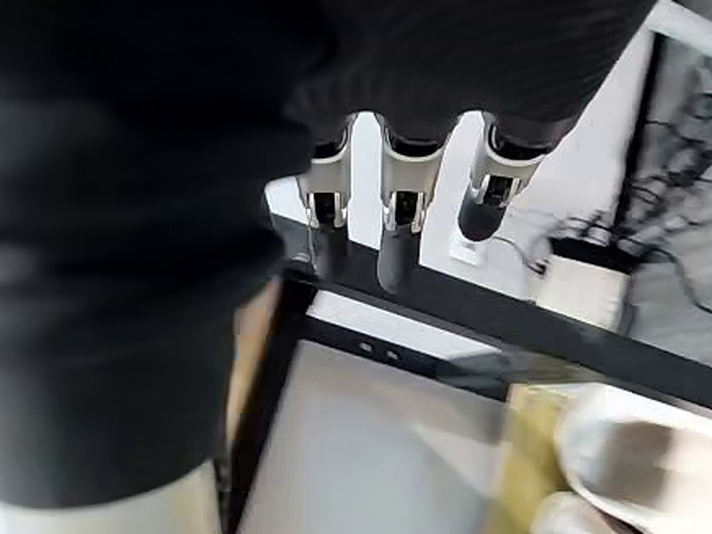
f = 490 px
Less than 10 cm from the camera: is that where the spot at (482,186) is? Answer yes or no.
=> no
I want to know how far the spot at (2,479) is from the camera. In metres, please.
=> 0.053 m
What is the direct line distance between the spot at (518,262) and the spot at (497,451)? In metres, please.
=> 0.747 m
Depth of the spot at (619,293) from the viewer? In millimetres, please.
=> 1128 mm
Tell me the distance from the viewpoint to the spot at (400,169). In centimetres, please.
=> 13.1 cm
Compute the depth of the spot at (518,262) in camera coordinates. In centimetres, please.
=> 119.3 cm
